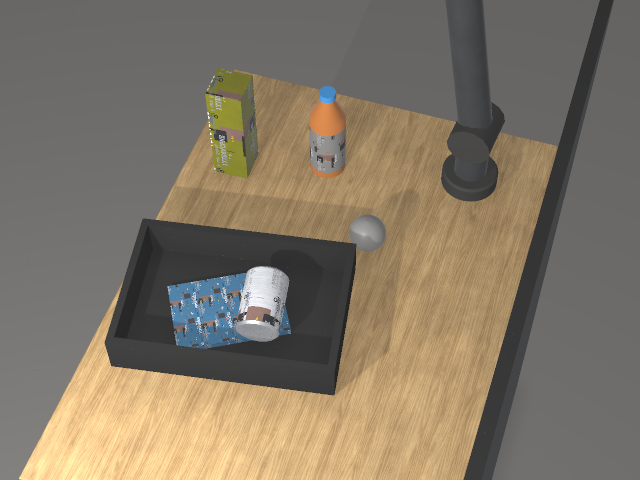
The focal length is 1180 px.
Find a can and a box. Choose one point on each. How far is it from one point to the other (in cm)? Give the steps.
Can: at (262, 303), depth ~ 196.4 cm
Box: at (232, 122), depth ~ 211.8 cm
Gap in the image plane ~ 32.2 cm
Depth gap = 211.8 - 196.4 = 15.4 cm
Straight-line distance = sqrt(gap in the image plane**2 + depth gap**2) = sqrt(32.2**2 + 15.4**2) = 35.7 cm
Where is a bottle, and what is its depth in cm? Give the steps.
Pixel: (327, 135)
Edge pixels: (309, 131), (345, 131)
Size in pixels = 345 - 309 = 36 px
True size ~ 6.5 cm
Distance = focal length * true size / size in pixels = 1180 * 6.5 / 36 = 213.1 cm
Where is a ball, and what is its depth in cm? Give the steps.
Pixel: (367, 233)
Edge pixels: (349, 233), (385, 233)
Size in pixels = 385 - 349 = 36 px
True size ~ 6.4 cm
Distance = focal length * true size / size in pixels = 1180 * 6.4 / 36 = 209.8 cm
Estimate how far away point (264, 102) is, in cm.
235.4
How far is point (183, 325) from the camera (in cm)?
202.5
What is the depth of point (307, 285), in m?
2.086
